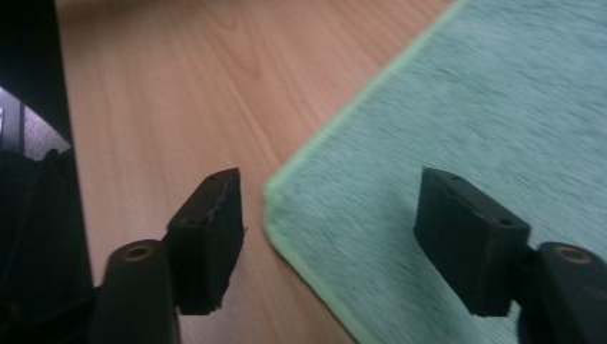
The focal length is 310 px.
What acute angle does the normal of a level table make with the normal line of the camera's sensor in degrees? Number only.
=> 27
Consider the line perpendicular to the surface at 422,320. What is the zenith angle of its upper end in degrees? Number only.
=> 0
